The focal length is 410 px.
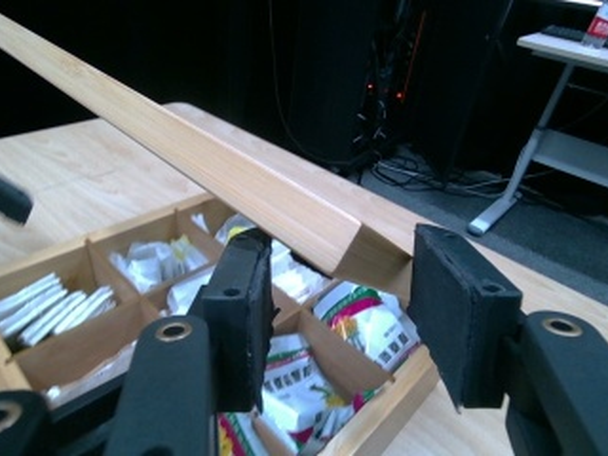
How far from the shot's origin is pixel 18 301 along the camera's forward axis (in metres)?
0.24

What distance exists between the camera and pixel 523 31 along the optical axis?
61.39 inches

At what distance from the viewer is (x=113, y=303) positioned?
0.27 metres

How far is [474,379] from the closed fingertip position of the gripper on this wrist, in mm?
49

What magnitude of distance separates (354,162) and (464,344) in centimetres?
182.6

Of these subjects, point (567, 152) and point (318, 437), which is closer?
point (318, 437)

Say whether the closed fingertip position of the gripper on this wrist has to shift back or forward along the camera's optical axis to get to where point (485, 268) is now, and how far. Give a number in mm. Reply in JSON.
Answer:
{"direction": "back", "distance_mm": 36}

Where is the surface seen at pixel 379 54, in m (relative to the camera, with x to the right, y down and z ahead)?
(0.338, -0.782, 1.848)

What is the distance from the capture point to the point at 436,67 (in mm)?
1846

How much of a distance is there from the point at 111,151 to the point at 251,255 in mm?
538

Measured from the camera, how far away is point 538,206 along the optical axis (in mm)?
1933

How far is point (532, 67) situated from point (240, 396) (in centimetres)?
200.6

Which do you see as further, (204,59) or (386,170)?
(386,170)

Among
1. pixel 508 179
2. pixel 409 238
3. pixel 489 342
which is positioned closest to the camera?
pixel 489 342

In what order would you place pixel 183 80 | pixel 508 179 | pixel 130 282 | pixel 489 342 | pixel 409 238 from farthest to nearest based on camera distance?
pixel 508 179
pixel 183 80
pixel 409 238
pixel 130 282
pixel 489 342

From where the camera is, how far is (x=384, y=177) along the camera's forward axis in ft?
6.51

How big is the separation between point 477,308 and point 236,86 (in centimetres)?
162.6

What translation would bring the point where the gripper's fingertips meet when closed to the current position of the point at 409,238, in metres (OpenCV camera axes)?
(0.110, 0.005, 0.357)

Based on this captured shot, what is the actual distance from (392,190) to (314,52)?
692mm

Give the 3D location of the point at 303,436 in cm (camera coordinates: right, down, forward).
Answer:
(0.0, 10.4, 20.6)

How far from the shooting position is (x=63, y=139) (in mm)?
561

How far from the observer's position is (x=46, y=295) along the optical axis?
0.25 metres

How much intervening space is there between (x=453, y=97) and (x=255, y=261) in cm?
185.2

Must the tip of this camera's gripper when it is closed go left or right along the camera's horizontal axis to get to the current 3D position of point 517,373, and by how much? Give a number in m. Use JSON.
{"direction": "right", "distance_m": 0.024}

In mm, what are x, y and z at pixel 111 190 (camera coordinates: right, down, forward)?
(-220, -42, 474)

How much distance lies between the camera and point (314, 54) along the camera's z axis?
5.226 feet

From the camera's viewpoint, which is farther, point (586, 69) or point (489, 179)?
point (489, 179)
